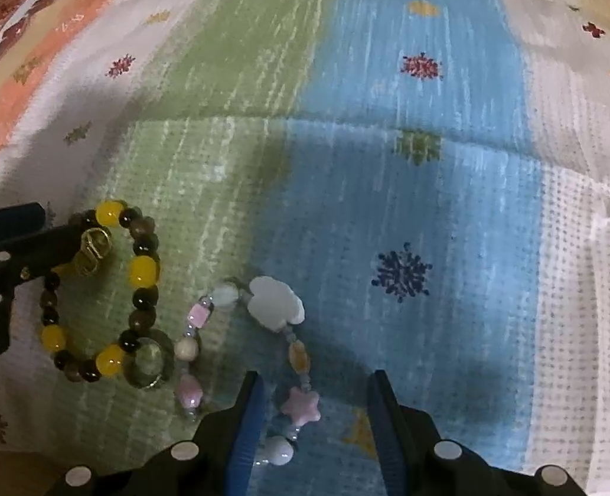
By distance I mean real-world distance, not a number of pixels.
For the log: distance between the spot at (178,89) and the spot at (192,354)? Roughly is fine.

Around 15 cm.

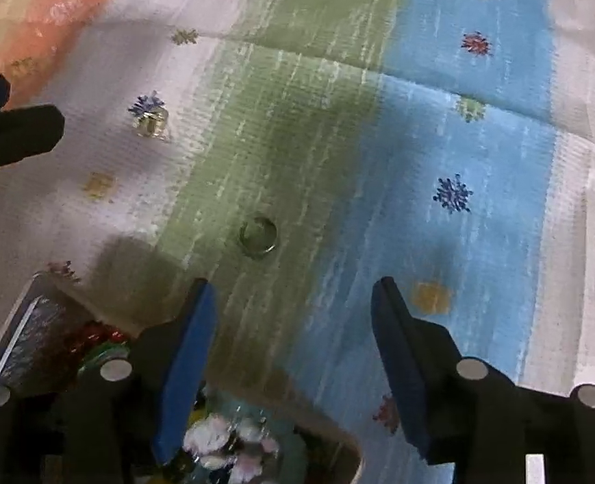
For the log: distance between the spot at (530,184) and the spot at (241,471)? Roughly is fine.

Around 22 cm.

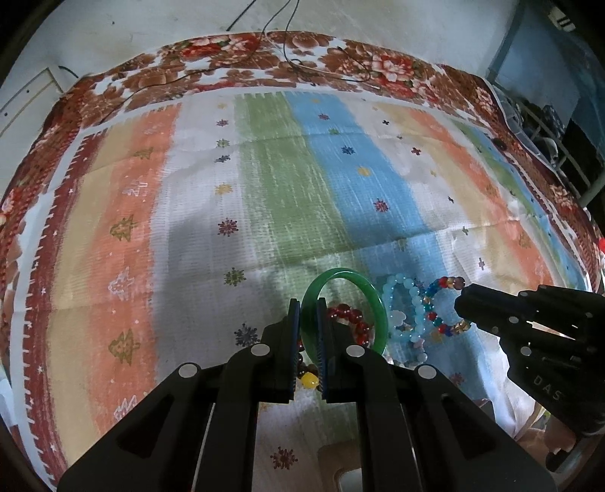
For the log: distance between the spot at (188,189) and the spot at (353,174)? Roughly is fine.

Around 22 cm.

